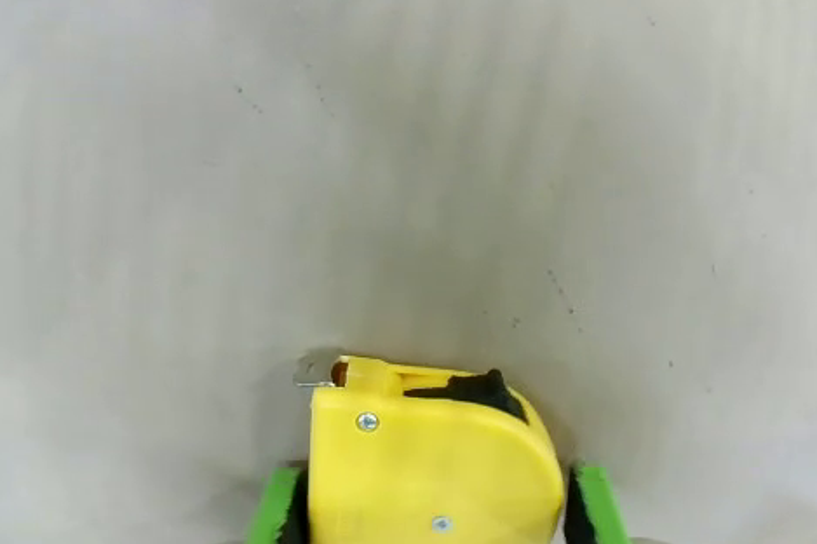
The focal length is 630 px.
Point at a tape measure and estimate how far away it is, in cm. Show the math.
Location: (432, 501)
Endpoints: (309, 470), (563, 502)
Size in pixels = √((563 − 309)² + (502 − 470)²) = 256 px
Physical size ≈ 5.2 cm
Distance from the camera = focal length × physical size ÷ size in pixels = 630 × 5.2 ÷ 256 = 12.8 cm
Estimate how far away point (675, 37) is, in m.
0.118
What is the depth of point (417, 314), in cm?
13.9
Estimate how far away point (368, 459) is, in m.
0.119
